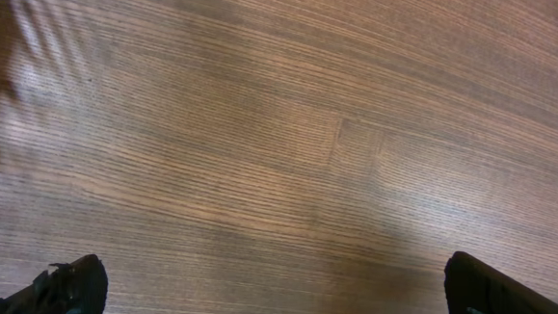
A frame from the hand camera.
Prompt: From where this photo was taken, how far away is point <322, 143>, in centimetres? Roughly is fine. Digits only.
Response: 24

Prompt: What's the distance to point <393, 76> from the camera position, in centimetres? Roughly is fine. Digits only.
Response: 25

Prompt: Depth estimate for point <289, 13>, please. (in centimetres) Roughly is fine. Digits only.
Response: 23

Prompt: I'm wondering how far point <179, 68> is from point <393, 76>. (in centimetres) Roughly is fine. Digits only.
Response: 16

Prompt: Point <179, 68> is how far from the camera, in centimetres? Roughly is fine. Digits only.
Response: 21

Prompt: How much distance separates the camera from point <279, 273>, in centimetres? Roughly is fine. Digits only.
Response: 23

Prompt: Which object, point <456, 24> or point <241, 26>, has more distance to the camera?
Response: point <456, 24>

